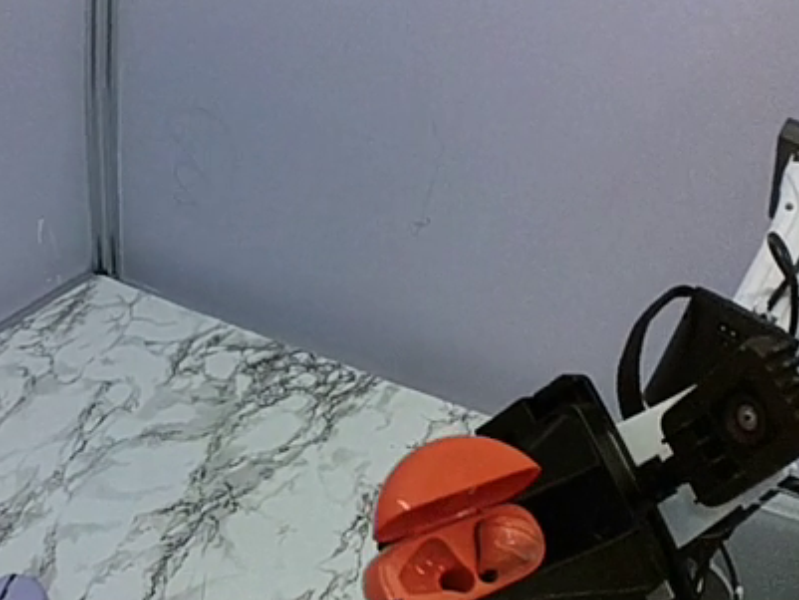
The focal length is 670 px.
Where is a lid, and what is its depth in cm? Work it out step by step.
Pixel: (459, 477)
Opposite edges: (434, 441), (462, 516)
Span in pixels = sqrt((462 - 434)^2 + (516 - 441)^2) = 80 px
True span: about 2.0 cm
Distance = focal length * true span / span in pixels = 670 * 2.0 / 80 = 16.8 cm
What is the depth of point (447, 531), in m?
0.155
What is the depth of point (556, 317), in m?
0.710
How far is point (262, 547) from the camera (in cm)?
53.8
